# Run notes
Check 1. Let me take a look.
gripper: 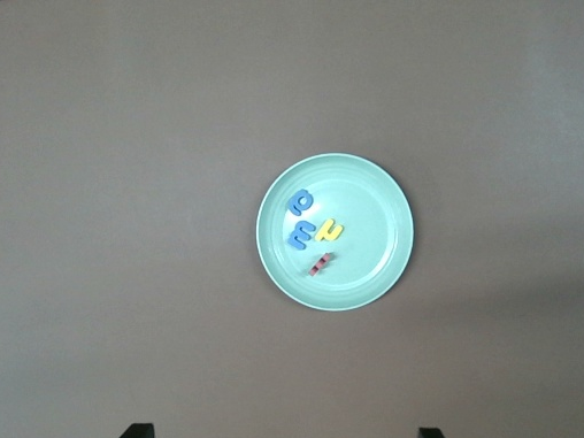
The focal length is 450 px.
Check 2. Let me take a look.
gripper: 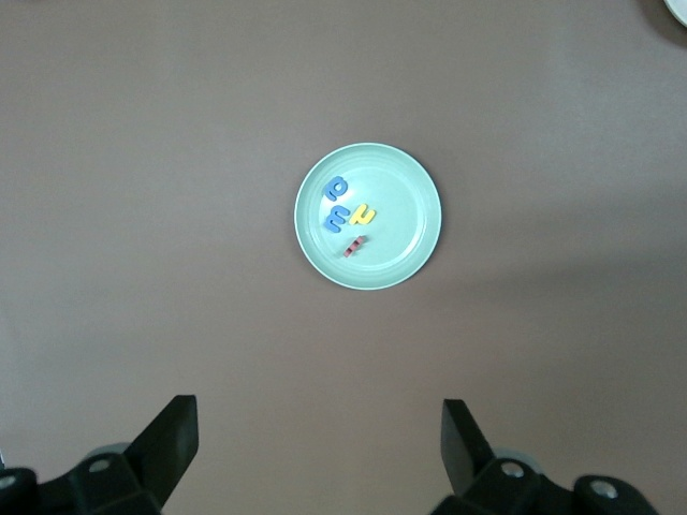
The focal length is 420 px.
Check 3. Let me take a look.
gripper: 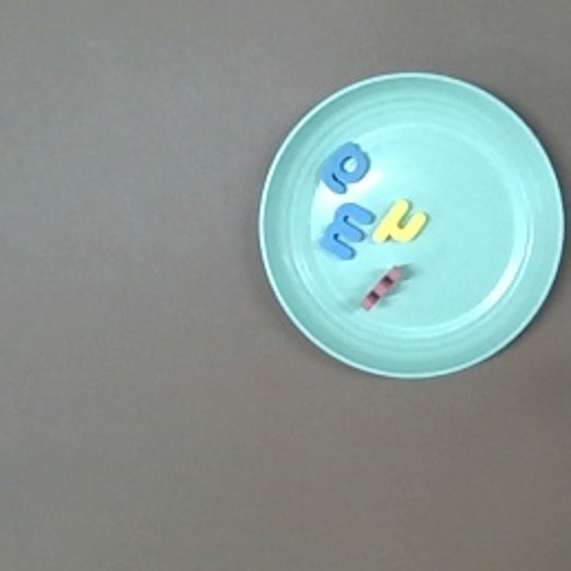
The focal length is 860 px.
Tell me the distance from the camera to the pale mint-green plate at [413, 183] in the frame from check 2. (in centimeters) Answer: 56.5 cm
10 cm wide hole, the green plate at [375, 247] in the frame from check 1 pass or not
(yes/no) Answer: no
